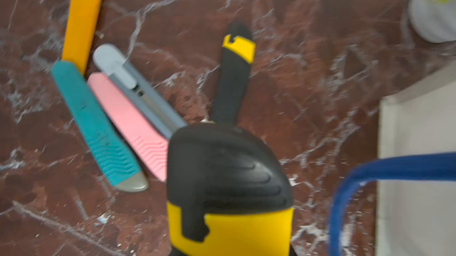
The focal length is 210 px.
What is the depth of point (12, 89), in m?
0.233
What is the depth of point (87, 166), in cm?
23.8
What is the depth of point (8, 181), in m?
0.224
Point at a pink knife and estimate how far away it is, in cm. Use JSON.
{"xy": [146, 142], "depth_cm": 23.8}
